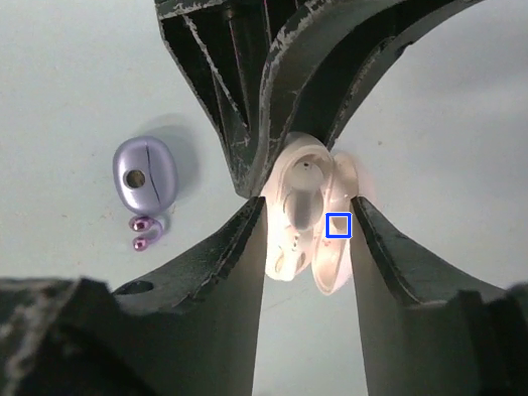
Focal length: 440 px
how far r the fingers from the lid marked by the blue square approx. 24 millimeters
